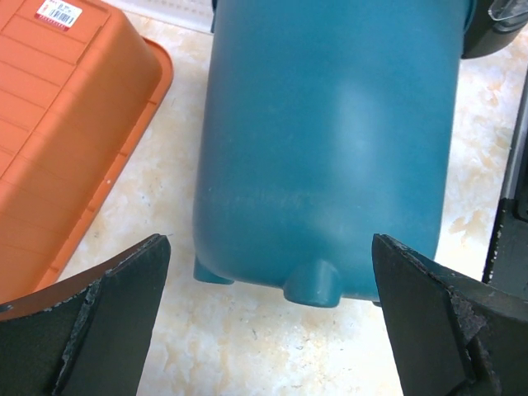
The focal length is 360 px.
**If the robot's other arm moved the smooth teal container at x=325, y=150 into line with this gripper, toward which side of the image would it move it?**
left

**Which direction, right or left, gets the smooth teal container at x=325, y=150 over to the orange bin at x=43, y=78?**
left

**Answer up or down. In the frame, which way is the orange bin at x=43, y=78 from the smooth teal container at x=325, y=150?**
up

**The smooth teal container at x=325, y=150 is where the orange bin at x=43, y=78 needs to go. Does it have to move closer to the camera or farther from the camera?**
closer

